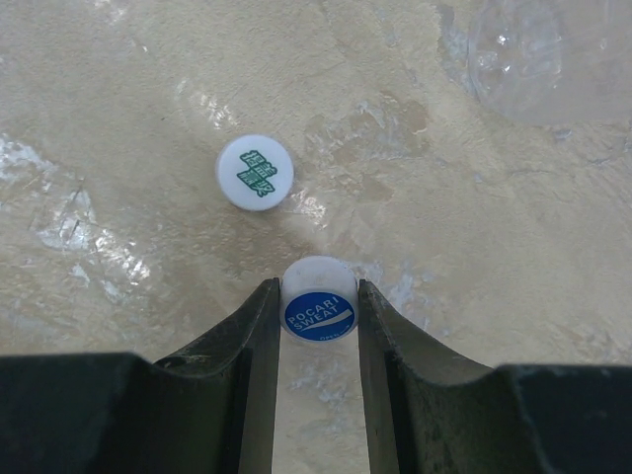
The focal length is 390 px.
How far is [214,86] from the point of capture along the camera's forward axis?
14.8 centimetres

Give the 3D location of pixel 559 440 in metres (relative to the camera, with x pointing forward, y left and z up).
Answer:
(0.030, -0.018, -0.015)

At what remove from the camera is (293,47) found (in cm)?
15.2

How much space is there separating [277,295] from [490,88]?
13.7cm

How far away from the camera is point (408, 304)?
19.1cm

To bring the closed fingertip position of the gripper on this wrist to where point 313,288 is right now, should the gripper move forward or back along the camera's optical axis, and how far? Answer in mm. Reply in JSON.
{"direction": "back", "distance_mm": 19}

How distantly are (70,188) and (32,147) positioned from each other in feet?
0.059

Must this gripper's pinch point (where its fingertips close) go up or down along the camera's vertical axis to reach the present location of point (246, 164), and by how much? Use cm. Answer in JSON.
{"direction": "up", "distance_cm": 4.7}

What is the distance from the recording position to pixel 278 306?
0.128 meters

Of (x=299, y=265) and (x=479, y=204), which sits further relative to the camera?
(x=479, y=204)

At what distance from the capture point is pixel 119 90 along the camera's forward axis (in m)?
0.140

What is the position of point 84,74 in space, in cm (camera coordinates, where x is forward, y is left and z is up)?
(13.6, 8.5, 6.0)

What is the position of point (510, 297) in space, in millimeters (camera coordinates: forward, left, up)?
(207, -100, -29)

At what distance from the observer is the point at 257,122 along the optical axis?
6.09 inches

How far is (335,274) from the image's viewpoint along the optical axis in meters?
0.136

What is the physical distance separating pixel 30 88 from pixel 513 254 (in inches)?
8.65

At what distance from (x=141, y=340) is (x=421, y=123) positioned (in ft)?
0.499

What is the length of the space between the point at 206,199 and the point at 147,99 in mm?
42

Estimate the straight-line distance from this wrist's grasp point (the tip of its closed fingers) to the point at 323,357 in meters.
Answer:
0.051

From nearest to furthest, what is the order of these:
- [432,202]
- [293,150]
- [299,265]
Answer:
[299,265] < [293,150] < [432,202]

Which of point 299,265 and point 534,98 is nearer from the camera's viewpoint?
point 299,265

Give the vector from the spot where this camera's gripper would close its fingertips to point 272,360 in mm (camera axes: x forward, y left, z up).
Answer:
(-42, 13, -15)

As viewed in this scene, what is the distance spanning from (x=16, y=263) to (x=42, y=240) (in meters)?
0.013

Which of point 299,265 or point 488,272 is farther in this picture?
point 488,272

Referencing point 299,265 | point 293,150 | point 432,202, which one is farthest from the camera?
point 432,202

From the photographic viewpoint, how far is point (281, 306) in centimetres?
13.2

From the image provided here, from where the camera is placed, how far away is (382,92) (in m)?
0.165
